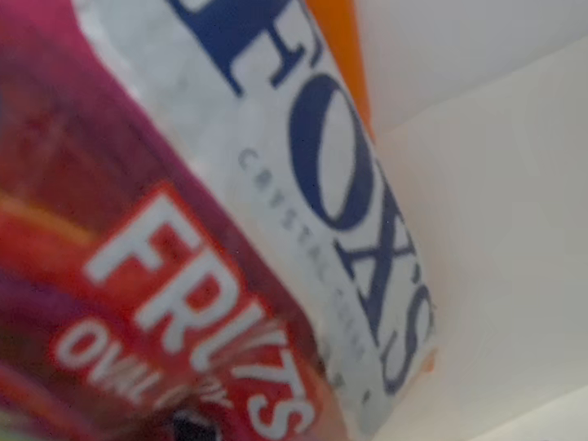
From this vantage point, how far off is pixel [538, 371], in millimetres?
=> Roughly 156 millimetres
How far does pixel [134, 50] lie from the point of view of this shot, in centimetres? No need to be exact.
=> Roughly 6 centimetres
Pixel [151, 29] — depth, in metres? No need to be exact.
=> Roughly 0.06 metres
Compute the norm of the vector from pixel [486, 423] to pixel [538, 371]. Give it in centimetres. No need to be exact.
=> Roughly 2 centimetres
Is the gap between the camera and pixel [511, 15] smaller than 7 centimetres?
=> No
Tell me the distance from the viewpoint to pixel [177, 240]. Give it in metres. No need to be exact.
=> Roughly 0.07 metres
